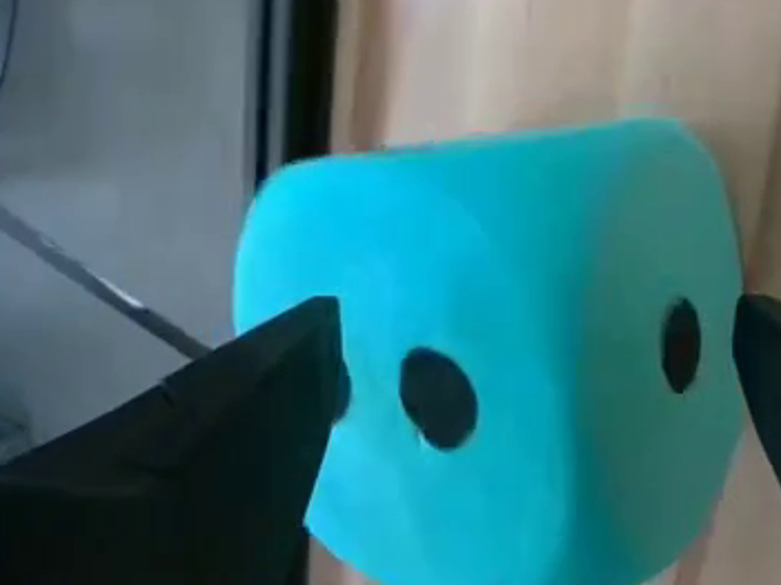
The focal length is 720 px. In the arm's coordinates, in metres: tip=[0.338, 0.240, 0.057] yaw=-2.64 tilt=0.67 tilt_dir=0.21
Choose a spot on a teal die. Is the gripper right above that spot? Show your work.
Teal die: pixel (526, 259)
Where the gripper would land: (542, 321)
Offset right in the image ≈ -0.001 m
Offset up in the image ≈ 0.010 m
Image right, in the arm's axes = (cos(yaw), sin(yaw)) = (cos(-2.64), sin(-2.64)) = (-0.877, -0.481)
Image up, in the arm's axes = (-sin(yaw), cos(yaw)) = (0.481, -0.877)
Move = offset right × image right + offset up × image up = -0.001 × (-0.877, -0.481) + 0.010 × (0.481, -0.877) = (0.006, -0.008) m
Goal = tip + move = (0.338, 0.240) + (0.006, -0.008) = (0.344, 0.232) m
Length of the move = √(0.006² + (-0.008)²) = 0.010 m
Lined up (within 0.02 m)? 0.010 < 0.02, so yes
